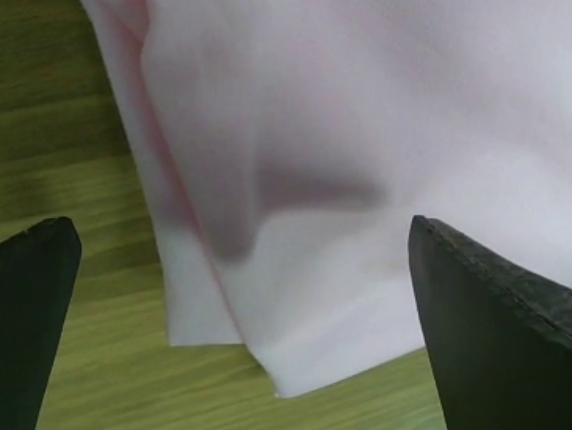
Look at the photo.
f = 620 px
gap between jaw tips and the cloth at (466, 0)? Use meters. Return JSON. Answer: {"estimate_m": 0.073}
